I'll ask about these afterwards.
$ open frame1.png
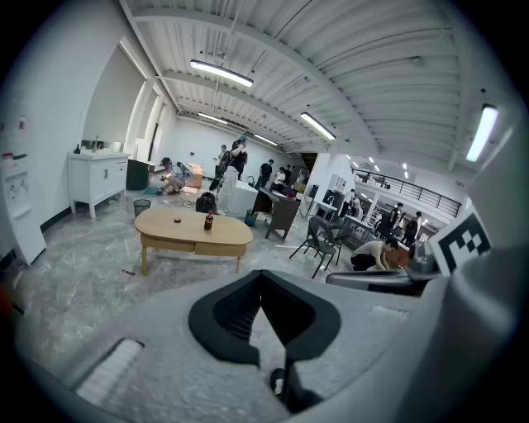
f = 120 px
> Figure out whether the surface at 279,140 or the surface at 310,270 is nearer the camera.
surface at 310,270
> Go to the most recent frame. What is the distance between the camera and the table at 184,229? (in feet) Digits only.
2.9
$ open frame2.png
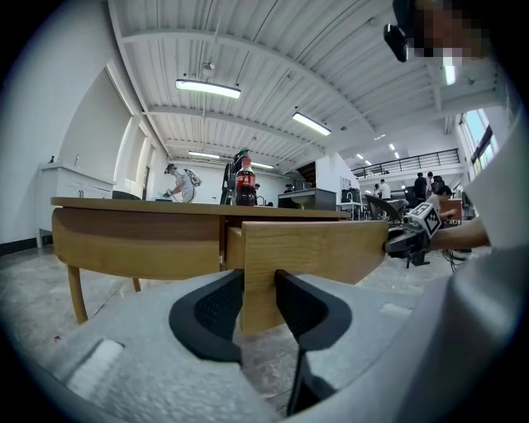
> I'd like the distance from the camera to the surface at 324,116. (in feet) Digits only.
8.4
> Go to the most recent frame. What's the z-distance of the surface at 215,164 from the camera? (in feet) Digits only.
17.3
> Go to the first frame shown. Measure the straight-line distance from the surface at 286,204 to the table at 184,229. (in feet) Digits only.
5.2
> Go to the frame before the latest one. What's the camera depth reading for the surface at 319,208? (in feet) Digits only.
14.1
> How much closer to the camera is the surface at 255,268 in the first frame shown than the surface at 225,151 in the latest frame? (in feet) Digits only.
10.2
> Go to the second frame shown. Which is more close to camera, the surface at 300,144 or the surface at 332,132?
surface at 332,132
